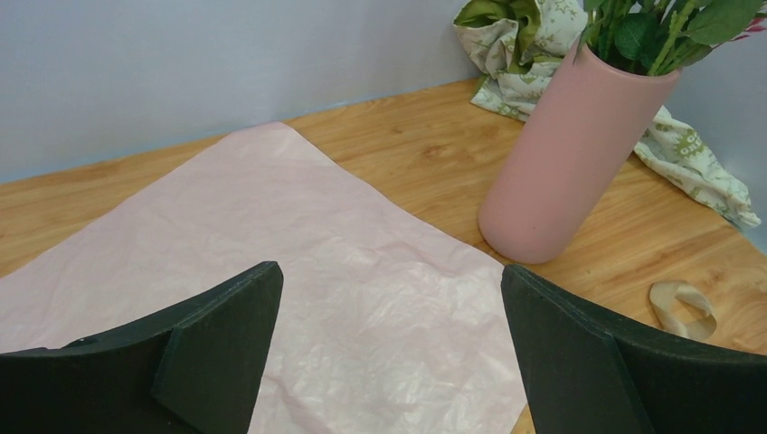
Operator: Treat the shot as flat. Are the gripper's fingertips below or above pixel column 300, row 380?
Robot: The gripper's fingertips appear above pixel column 300, row 380 in the shot.
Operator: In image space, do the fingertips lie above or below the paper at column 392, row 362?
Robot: The fingertips appear above the paper at column 392, row 362 in the image.
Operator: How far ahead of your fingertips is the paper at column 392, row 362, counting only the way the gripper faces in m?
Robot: Estimated 0.075 m.
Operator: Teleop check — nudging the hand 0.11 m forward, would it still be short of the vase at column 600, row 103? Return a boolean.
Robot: True
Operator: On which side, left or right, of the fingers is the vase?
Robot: The answer is right.
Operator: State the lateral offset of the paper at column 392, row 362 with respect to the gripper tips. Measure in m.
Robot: Best guess: 0.002 m right.
